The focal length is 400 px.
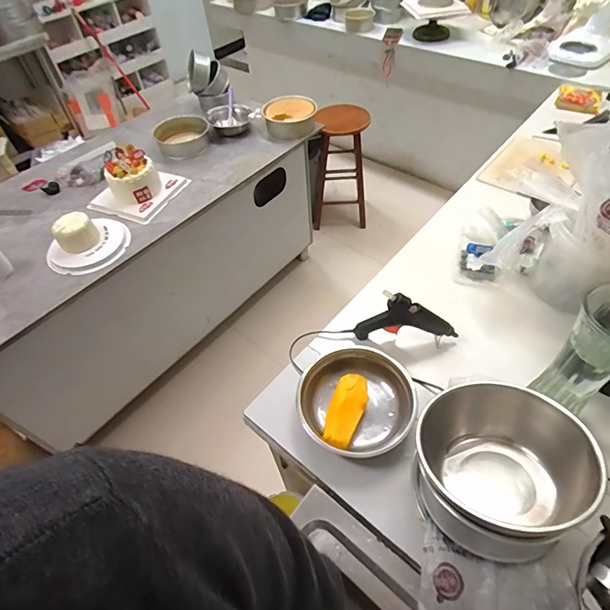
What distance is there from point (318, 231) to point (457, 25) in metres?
1.323

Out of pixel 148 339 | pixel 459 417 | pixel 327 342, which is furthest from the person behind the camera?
pixel 148 339

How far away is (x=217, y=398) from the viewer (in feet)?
6.323

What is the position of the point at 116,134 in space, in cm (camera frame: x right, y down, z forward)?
(-86.3, -77.7, 181.3)

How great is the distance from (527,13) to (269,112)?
1.416 metres

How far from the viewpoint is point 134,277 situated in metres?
1.341

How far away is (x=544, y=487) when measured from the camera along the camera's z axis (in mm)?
596

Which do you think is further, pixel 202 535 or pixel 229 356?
pixel 229 356

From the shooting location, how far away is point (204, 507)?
7.57 inches

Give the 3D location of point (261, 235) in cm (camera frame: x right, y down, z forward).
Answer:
(-19.7, -31.6, 181.2)

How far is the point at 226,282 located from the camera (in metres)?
1.743

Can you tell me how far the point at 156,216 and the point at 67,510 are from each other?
1267mm

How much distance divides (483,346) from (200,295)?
1.108 metres

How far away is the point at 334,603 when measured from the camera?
35.3 cm

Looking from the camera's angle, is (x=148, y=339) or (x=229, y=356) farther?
(x=229, y=356)

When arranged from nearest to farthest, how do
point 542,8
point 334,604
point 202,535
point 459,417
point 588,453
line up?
point 202,535, point 334,604, point 588,453, point 459,417, point 542,8

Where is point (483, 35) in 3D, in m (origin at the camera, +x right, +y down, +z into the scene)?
(0.870, -1.310, 1.932)

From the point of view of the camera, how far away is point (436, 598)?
53.8cm

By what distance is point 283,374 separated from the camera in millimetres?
850

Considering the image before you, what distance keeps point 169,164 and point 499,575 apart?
1558 millimetres

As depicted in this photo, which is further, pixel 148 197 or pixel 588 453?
pixel 148 197

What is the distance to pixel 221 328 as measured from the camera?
190.2cm

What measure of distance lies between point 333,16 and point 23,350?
2.433m
